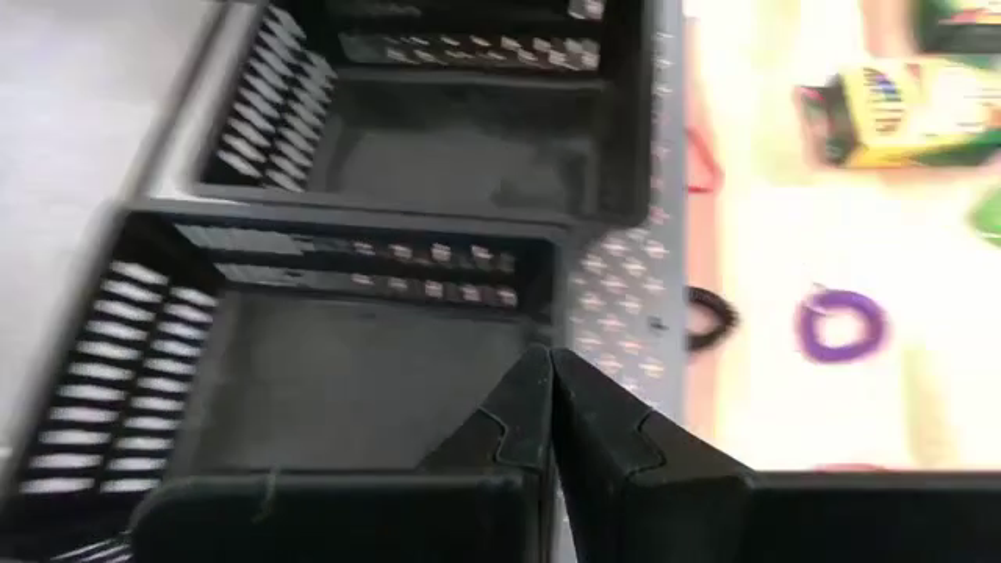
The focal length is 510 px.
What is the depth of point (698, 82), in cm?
39.2
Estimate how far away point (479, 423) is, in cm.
7.1
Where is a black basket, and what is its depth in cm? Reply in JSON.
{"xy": [454, 111], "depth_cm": 23.1}
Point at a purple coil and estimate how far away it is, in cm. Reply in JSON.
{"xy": [832, 299], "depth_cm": 32.7}
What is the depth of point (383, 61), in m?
0.239
